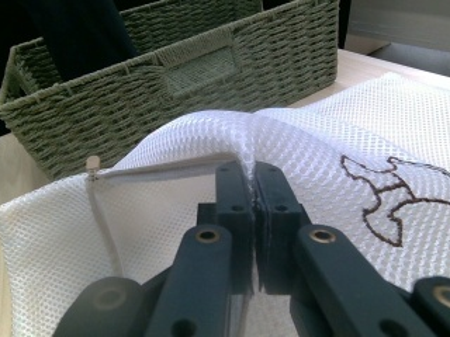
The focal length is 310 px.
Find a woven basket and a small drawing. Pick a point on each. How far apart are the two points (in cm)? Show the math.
Woven basket: at (232, 56), depth ≈ 33.5 cm
Small drawing: at (400, 191), depth ≈ 18.2 cm
Gap in the image plane ≈ 16.5 cm
Depth gap = 33.5 - 18.2 = 15.3 cm
Distance = √(gap in the image plane² + depth gap²) = √(16.5² + 15.3²) = 22.5 cm
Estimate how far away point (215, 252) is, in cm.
6.6
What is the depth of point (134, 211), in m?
0.176
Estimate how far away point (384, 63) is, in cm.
42.8
